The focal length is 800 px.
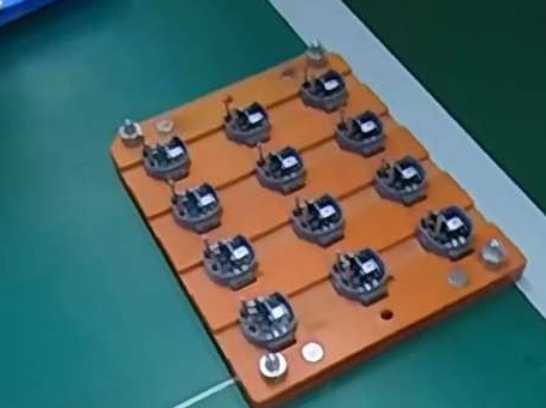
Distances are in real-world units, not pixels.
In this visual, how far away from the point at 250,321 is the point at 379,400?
0.07m

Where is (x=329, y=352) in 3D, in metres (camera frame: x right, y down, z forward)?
(0.026, 0.068, 0.367)

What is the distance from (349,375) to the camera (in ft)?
1.25

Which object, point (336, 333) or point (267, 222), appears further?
point (267, 222)

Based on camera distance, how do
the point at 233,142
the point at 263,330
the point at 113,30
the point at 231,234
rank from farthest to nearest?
1. the point at 113,30
2. the point at 233,142
3. the point at 231,234
4. the point at 263,330

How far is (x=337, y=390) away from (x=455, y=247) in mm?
92

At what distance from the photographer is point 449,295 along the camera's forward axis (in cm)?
38.2

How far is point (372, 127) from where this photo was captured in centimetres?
45.0

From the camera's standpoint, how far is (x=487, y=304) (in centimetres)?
39.0

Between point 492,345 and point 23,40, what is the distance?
0.37 meters

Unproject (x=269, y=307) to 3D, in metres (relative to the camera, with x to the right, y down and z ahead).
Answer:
(-0.002, 0.049, 0.380)

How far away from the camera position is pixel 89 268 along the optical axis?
0.46 metres

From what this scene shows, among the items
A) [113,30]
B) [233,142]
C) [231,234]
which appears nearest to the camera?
[231,234]

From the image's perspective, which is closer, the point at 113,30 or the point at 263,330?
the point at 263,330

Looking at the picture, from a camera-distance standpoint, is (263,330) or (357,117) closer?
(263,330)

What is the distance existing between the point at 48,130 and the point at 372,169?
0.20 m

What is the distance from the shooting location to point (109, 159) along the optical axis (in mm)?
458

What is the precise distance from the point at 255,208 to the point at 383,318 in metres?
0.09

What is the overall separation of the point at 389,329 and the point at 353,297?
2.3 cm

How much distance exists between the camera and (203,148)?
0.46 m

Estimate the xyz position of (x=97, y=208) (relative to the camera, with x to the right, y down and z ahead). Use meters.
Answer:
(-0.101, 0.003, 0.465)

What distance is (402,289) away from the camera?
15.14 inches

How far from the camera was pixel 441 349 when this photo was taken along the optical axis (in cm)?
38.2
